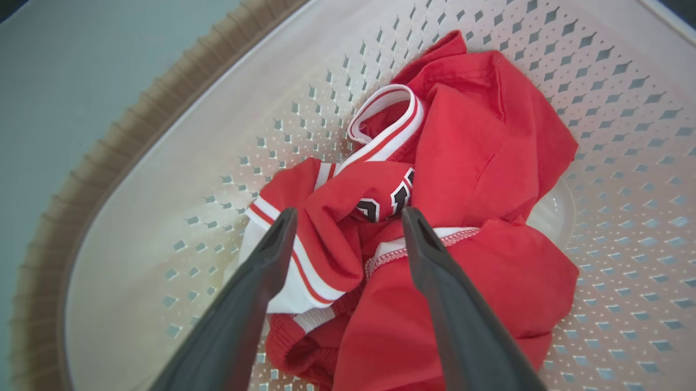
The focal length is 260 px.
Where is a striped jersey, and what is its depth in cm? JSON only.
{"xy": [321, 245], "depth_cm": 14.2}
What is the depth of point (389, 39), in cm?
15.7
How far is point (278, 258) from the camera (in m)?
0.087
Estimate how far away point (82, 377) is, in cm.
7.7
